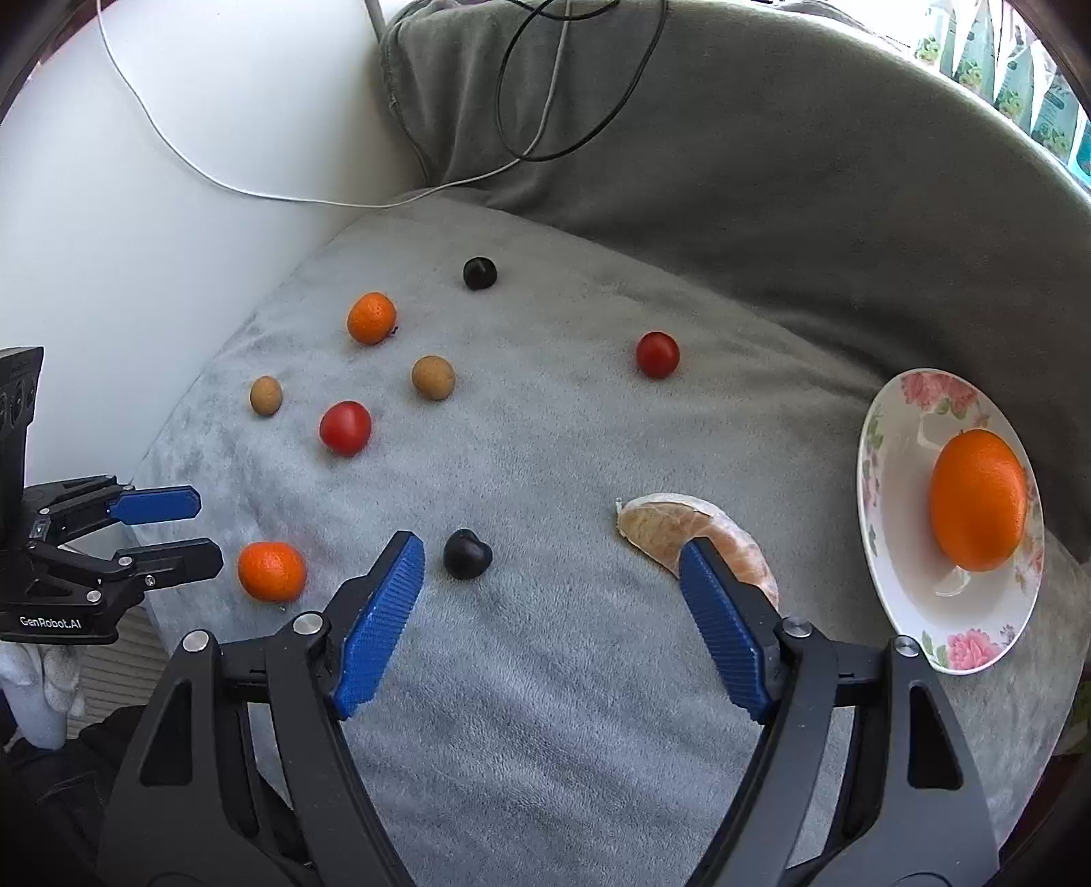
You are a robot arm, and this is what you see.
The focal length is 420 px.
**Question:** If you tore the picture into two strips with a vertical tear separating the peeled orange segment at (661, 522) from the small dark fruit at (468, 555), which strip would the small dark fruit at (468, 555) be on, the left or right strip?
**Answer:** left

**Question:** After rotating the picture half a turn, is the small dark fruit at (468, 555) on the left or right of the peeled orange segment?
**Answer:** right

